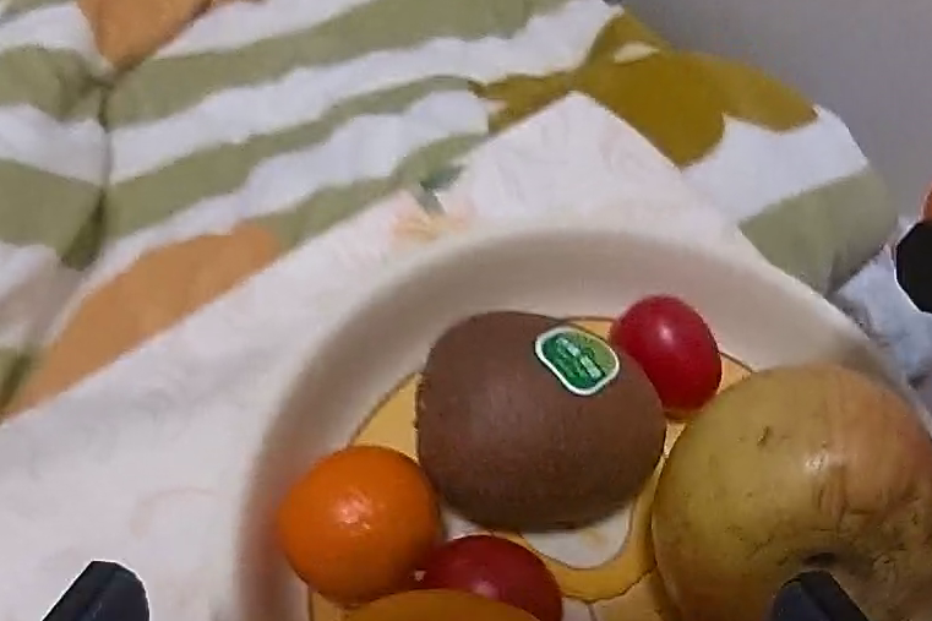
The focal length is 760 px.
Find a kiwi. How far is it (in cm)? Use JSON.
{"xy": [539, 429], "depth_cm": 16.6}
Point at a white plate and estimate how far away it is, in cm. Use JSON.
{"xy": [763, 319], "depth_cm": 21.6}
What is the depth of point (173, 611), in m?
0.17
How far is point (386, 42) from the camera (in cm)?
60.7
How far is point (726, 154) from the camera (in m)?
0.43
